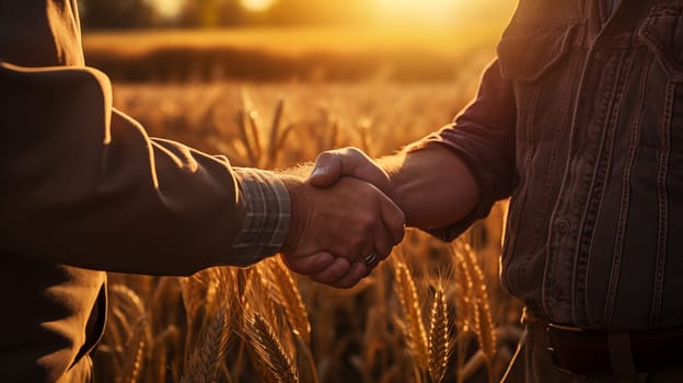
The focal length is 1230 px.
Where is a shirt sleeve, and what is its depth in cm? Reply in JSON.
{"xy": [482, 146], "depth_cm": 131.5}
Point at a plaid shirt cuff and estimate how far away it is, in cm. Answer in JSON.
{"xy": [261, 216], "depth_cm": 115.5}
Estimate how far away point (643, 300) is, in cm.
108.8
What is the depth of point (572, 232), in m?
1.13
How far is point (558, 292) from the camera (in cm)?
114.1
